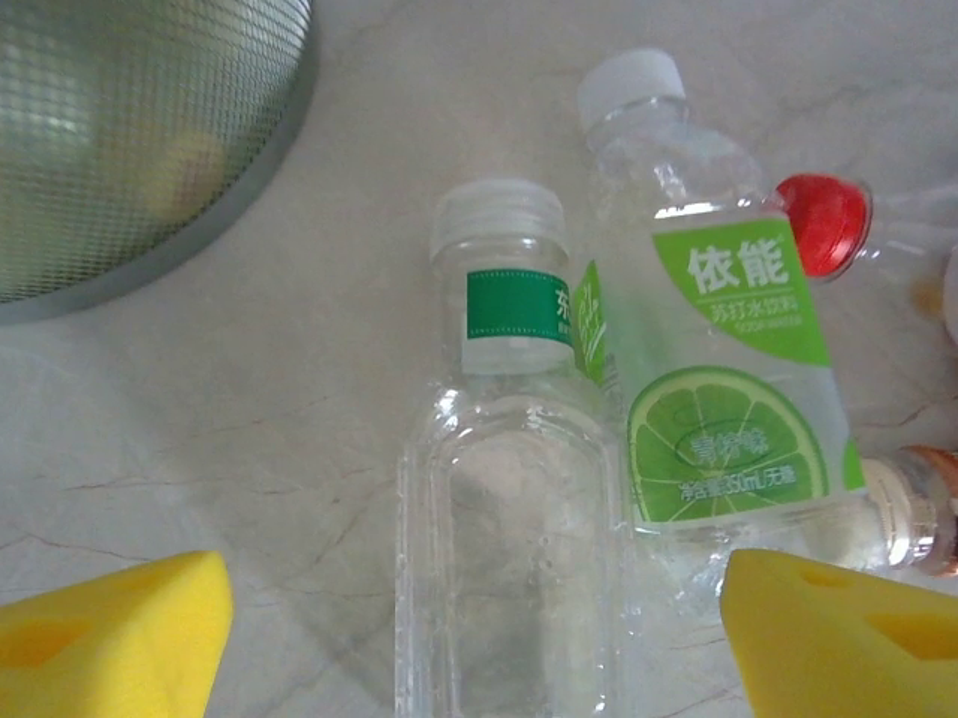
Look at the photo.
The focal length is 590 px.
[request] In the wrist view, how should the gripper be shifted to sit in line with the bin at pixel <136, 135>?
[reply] Left 3.2 inches and up 2.3 inches
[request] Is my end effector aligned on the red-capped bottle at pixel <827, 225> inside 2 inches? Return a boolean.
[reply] False
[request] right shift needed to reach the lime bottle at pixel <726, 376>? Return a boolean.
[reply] True
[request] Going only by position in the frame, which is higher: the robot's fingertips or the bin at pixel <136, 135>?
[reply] The bin at pixel <136, 135>
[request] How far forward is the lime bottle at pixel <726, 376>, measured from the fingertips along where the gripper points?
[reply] 2.3 inches
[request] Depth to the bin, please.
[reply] 5.6 inches
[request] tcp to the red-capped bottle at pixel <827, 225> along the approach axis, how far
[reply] 3.9 inches
